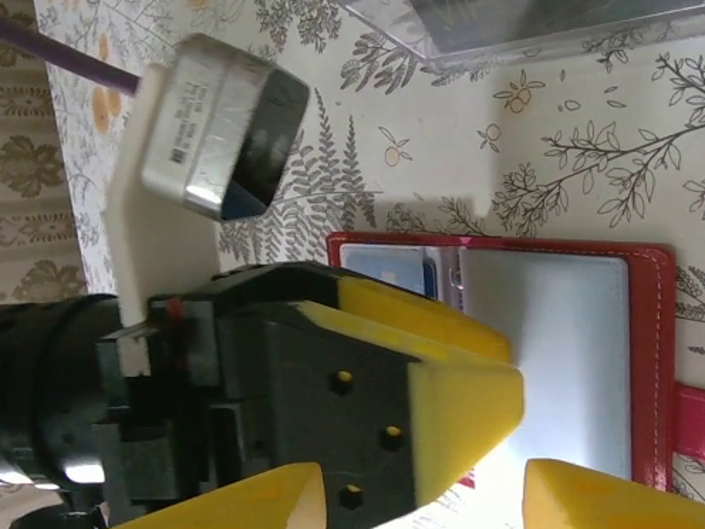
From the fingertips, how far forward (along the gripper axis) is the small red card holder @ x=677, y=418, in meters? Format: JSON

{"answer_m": 0.058}

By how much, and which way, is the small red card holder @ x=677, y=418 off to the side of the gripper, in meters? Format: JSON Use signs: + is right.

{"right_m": 0.075}

